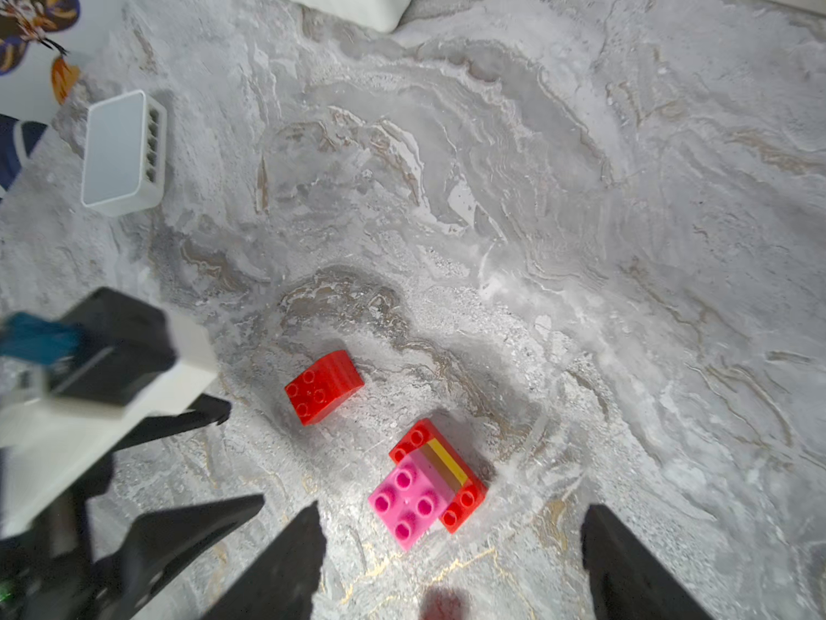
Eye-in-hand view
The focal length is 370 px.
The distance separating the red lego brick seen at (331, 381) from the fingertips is 19.6 cm.
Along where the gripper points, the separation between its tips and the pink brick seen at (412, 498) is 6.8 cm.
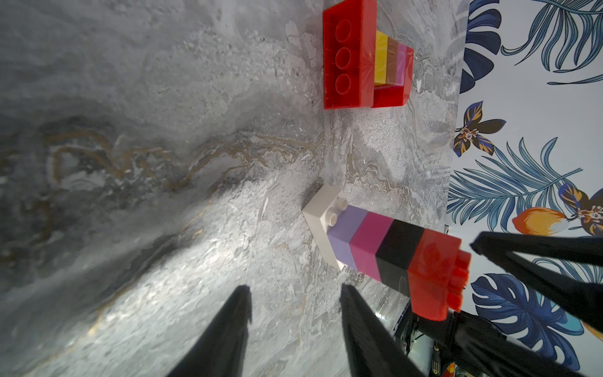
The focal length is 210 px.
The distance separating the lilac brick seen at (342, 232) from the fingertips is 7.1 cm.
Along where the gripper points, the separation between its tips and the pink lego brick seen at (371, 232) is 5.4 cm.
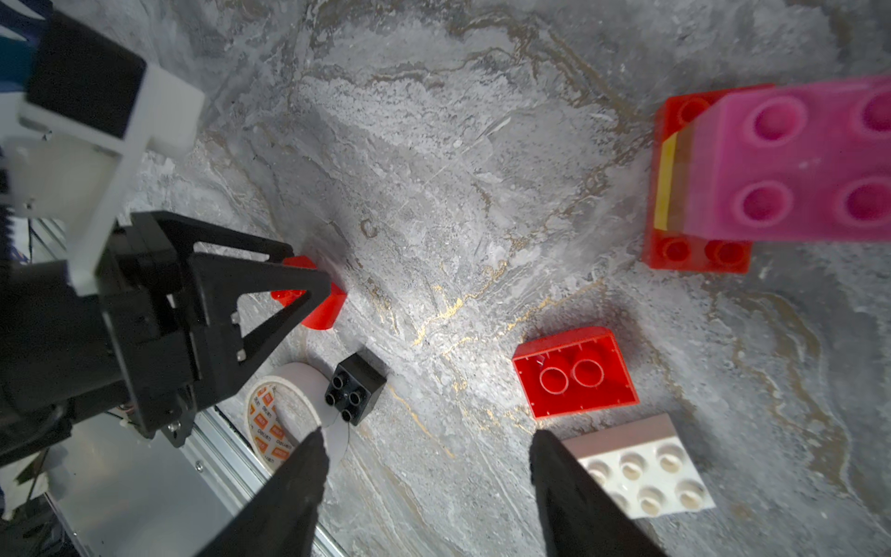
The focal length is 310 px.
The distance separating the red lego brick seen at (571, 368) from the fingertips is 8.8 cm.
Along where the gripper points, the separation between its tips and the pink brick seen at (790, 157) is 0.9 cm.
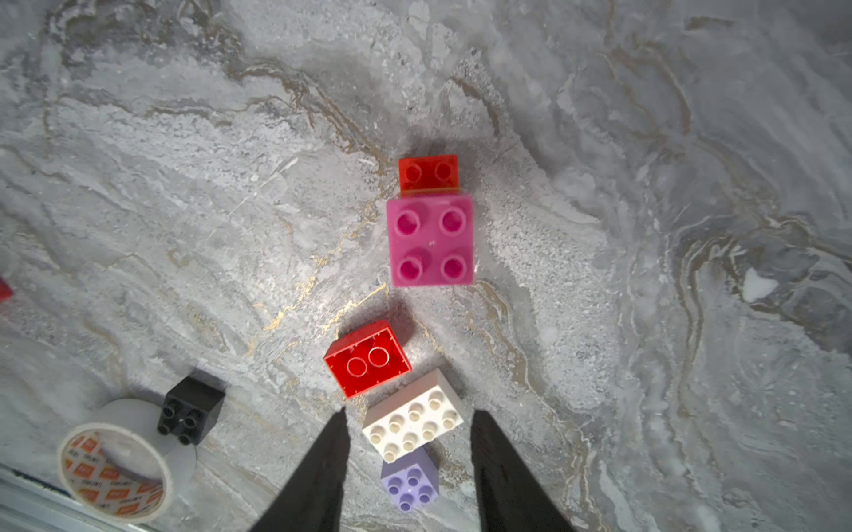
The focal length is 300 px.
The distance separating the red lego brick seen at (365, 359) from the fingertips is 10.0 cm.
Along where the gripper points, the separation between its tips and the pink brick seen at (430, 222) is 3.9 cm.
